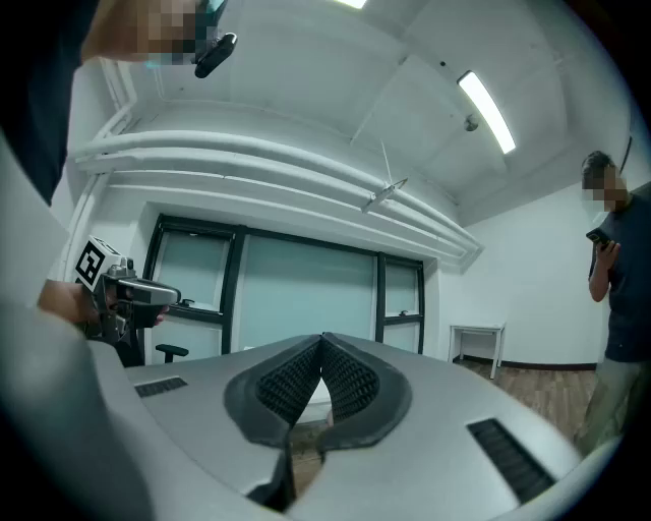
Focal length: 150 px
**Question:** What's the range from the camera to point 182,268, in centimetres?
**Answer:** 120.3 centimetres.

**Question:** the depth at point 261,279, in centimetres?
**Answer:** 150.3 centimetres.

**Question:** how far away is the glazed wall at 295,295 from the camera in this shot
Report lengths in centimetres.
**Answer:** 159.6 centimetres.

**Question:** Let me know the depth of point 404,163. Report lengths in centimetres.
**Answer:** 218.5 centimetres.

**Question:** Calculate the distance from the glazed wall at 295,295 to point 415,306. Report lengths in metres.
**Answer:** 1.912 metres.

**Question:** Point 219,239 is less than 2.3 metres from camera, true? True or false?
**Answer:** True.

